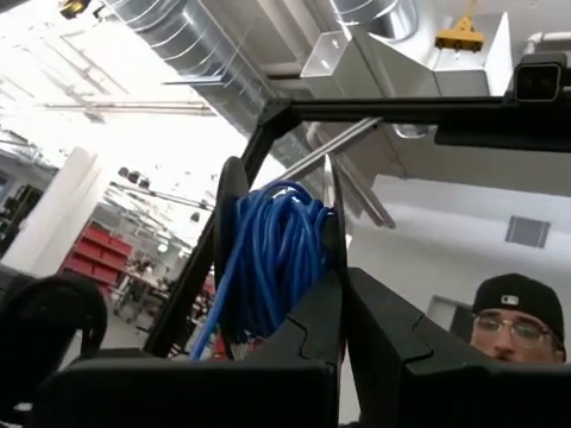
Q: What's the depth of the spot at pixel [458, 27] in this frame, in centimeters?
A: approximately 89.9 cm
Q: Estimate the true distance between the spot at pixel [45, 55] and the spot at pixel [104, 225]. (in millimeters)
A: approximately 2091 mm
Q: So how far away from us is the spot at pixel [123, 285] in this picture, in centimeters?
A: approximately 512.2 cm
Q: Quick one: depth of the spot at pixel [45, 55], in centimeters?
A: approximately 443.8 cm
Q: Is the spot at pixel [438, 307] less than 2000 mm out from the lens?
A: no
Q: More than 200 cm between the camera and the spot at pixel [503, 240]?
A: yes
